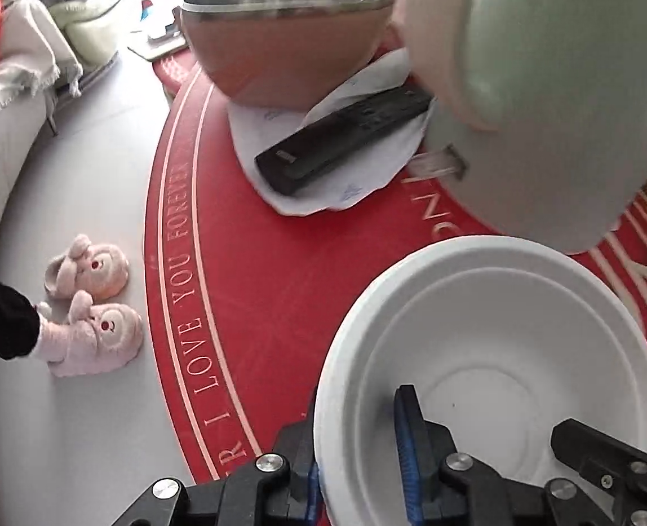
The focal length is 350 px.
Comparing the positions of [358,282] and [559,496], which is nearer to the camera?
[559,496]

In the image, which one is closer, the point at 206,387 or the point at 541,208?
the point at 206,387

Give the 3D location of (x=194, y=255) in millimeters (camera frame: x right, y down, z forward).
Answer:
(-71, -6, 183)

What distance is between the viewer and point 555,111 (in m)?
0.132

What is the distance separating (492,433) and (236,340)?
12.2 centimetres

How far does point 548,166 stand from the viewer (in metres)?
0.155

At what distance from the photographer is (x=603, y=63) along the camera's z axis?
10.2 cm

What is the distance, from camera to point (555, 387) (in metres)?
0.117

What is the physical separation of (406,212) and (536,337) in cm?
10.5

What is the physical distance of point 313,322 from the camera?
0.163m

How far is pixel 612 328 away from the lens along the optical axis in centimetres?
9.9

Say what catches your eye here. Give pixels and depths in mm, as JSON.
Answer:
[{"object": "white paper", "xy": [348, 178], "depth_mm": 201}, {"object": "white disposable bowl", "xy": [489, 377], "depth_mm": 126}, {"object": "round red table", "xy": [258, 290], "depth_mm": 171}, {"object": "black remote", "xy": [342, 135], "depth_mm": 207}, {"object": "large pale green mug", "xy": [584, 66], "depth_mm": 108}]

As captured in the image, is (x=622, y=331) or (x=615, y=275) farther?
(x=615, y=275)

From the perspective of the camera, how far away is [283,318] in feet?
0.537

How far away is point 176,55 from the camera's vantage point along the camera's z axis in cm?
48.9

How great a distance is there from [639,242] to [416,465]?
28.2cm

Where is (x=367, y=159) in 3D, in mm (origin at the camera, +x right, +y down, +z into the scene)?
(26, -64, 208)

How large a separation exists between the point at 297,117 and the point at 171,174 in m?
0.096
